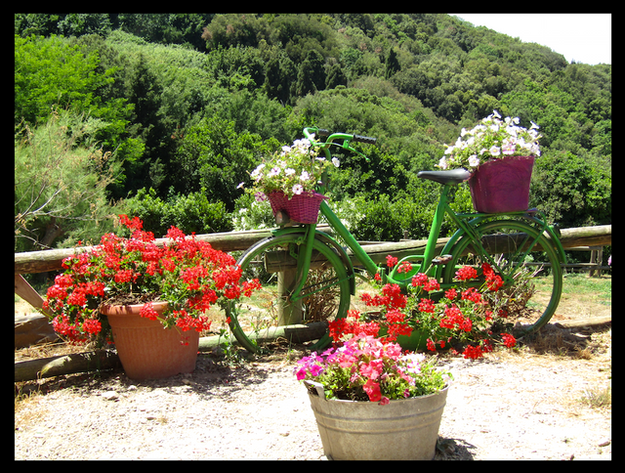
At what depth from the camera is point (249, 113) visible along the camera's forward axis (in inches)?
1063

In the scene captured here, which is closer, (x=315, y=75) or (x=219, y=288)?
(x=219, y=288)

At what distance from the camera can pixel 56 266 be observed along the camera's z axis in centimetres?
359

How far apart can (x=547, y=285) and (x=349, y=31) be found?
5253 cm

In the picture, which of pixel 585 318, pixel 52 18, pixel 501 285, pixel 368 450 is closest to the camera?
pixel 368 450

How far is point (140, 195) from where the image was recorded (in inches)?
498

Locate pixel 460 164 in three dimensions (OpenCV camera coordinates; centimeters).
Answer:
(113, -55, 400)

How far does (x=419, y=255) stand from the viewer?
4.10 m

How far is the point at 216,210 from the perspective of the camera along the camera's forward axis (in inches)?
386

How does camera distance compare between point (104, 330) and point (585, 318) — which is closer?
point (104, 330)

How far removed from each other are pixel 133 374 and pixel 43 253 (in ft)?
3.53

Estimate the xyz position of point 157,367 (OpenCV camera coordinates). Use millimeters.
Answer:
(-988, 839, 3330)

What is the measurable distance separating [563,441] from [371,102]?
125ft

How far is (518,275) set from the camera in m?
4.43

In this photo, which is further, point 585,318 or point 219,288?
point 585,318

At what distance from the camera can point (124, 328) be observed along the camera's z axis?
3271mm

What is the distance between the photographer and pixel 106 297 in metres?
3.38

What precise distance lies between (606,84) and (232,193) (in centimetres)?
4139

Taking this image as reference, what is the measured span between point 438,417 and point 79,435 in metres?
1.76

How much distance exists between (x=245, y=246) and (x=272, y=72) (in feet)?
132

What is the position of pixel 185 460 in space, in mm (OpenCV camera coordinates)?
(-558, 982, 2285)

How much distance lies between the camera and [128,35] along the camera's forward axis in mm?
46312

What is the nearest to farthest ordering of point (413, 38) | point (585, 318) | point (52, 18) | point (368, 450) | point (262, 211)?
1. point (368, 450)
2. point (585, 318)
3. point (262, 211)
4. point (52, 18)
5. point (413, 38)
